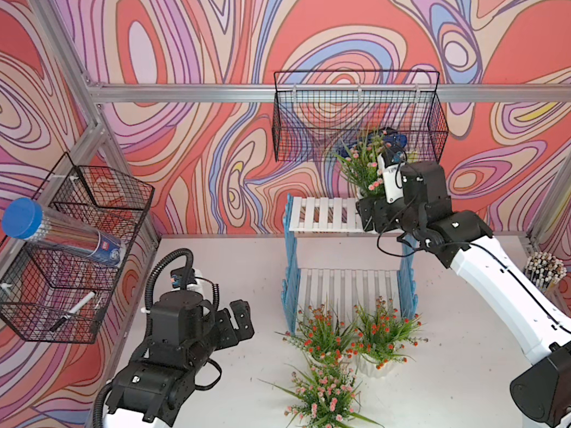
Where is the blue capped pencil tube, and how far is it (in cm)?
(54, 230), 66.3 cm
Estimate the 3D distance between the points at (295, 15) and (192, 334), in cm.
68.1
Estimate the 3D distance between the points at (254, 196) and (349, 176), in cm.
44.3
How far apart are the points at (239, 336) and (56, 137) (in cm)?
59.2
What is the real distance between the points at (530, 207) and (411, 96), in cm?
55.4
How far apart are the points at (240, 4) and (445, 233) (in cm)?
63.7
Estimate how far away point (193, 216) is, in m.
1.21
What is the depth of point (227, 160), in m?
1.07
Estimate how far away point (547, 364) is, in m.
0.48
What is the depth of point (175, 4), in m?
0.80
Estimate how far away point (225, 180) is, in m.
1.12
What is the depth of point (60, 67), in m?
0.83
